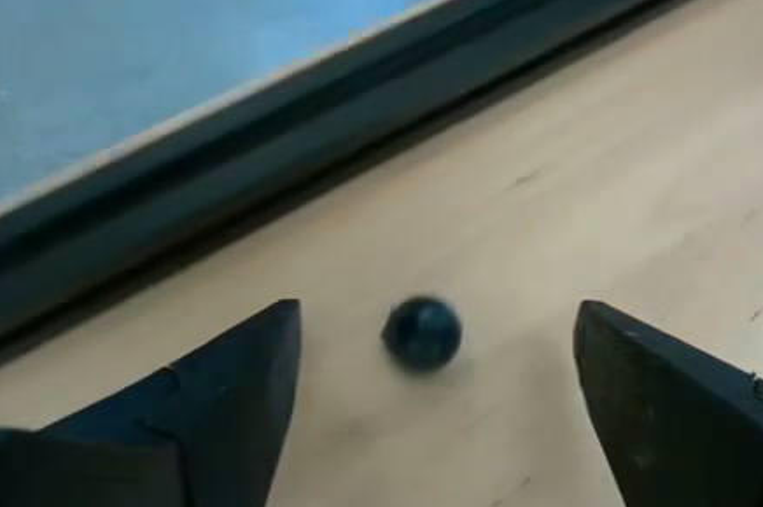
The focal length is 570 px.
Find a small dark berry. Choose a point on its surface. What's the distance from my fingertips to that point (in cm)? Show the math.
Where the fingertips would meet: at (433, 330), depth ≈ 11.0 cm
Small dark berry: at (422, 333), depth ≈ 10.9 cm
Forward = object depth − fingertip depth = 10.9 − 11.0 = -0.1 cm
Right of the fingertips ≈ -0.2 cm
Down from the fingertips ≈ 0.0 cm
Total distance = √(forward² + right² + down²) = √((-0.1)² + (-0.2)² + 0.0²) = 0.2 cm
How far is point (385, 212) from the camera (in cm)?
12.7
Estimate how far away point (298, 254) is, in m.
0.122
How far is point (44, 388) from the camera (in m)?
0.110
